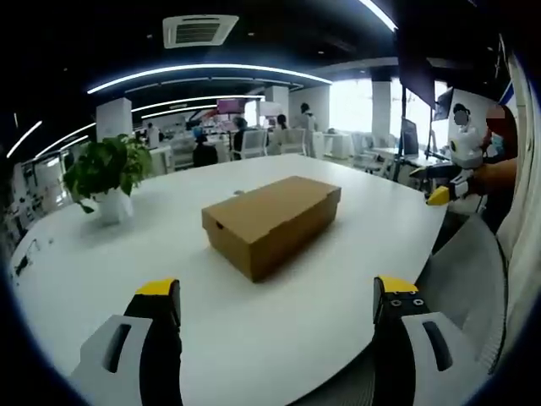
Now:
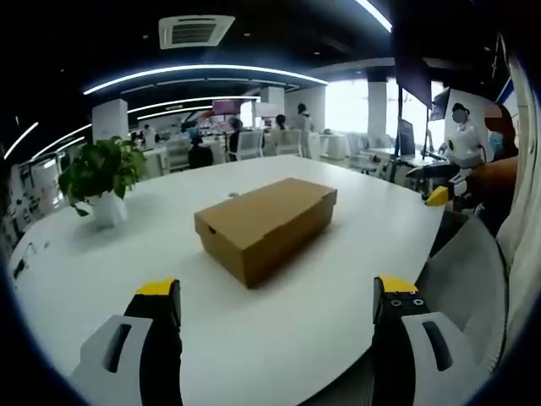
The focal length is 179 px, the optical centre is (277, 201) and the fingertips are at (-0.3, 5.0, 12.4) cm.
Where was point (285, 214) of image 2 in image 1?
[289, 211]
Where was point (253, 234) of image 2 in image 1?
[259, 229]
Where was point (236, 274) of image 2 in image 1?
[242, 269]
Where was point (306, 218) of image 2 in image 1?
[310, 215]
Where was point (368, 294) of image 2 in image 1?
[368, 293]
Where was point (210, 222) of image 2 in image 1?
[217, 217]
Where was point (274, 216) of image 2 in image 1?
[279, 212]
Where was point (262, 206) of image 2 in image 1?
[268, 203]
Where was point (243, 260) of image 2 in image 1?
[250, 254]
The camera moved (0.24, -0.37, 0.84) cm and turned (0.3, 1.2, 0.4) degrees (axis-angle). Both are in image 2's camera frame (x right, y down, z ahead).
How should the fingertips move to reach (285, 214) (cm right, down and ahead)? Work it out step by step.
Match in image 1: (289, 211)
Lens distortion: small
Corrected for the turn = (289, 211) rotated by (-0.3, -1.2, -0.4) degrees = (285, 212)
Disparity in y = 212 - 214 = -2 px, too small to triangulate
Depth by eye: about 31.8 cm
Right of the camera = (x - centre x) * depth / focal length = (285 - 277) * 31.8 / 179 = 1.4 cm
Down from the camera = (y - centre y) * depth / focal length = (214 - 201) * 31.8 / 179 = 2.3 cm
Offset = (right, down, depth) - fingertips = (1.4, 2.3, 31.8) - (-0.3, 5.0, 12.4) = (1.7, -2.7, 19.4) cm
Between the fingers? no
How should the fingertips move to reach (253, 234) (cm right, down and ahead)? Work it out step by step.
Match in image 1: (259, 229)
Lens distortion: small
Corrected for the turn = (259, 229) rotated by (-0.3, -1.2, -0.4) degrees = (255, 230)
Disparity in y = 230 - 234 = -4 px, too small to triangulate
Depth by eye: about 26.0 cm
Right of the camera: about -3.6 cm
Down from the camera: about 4.9 cm
Offset = (right, down, depth) - fingertips = (-3.6, 4.9, 26.0) - (-0.3, 5.0, 12.4) = (-3.3, -0.1, 13.6) cm
Between the fingers? no
